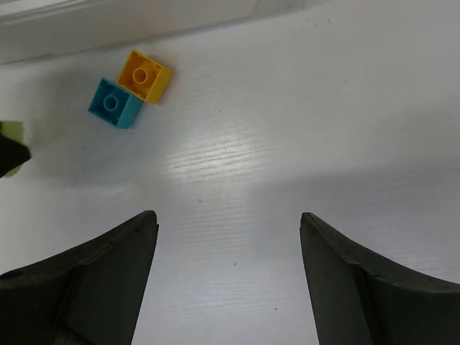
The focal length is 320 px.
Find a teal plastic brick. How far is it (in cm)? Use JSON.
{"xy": [113, 103], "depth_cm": 27.2}
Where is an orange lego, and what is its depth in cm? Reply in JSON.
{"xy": [144, 77], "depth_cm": 27.0}
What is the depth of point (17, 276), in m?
0.075
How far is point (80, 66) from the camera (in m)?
0.291
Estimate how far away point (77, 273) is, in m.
0.079
